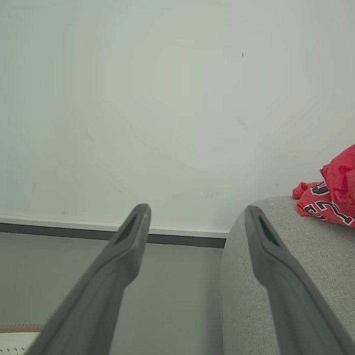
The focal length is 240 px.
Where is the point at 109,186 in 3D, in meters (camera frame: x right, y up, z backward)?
(-0.212, -0.028, -0.783)

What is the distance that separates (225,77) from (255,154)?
0.221 meters

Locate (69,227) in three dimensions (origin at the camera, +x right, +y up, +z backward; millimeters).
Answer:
(-370, -174, -852)

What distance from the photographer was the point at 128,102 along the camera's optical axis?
2.207ft

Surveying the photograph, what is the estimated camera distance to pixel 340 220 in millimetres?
319

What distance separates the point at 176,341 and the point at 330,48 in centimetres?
78.2

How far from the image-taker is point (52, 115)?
713 millimetres

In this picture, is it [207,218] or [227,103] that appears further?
[207,218]

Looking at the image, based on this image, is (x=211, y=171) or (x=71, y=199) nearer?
(x=211, y=171)

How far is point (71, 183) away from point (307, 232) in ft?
2.296

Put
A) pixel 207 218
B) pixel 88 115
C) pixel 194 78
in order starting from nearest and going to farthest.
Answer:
pixel 194 78 → pixel 88 115 → pixel 207 218

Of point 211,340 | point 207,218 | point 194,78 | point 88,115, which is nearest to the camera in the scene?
point 211,340

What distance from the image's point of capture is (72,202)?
0.824 meters

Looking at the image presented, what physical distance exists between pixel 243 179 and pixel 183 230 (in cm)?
26.4

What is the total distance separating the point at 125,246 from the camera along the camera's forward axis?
0.087 metres

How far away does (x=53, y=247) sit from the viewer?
2.737ft

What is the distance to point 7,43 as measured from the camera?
2.145ft

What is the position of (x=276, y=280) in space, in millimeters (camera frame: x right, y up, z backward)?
(31, -33, -72)

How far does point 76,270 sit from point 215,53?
28.26 inches

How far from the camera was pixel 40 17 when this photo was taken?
62.0cm

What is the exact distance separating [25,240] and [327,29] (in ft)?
3.573

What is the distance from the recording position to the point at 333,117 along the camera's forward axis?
61.4cm

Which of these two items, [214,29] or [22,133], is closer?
[214,29]
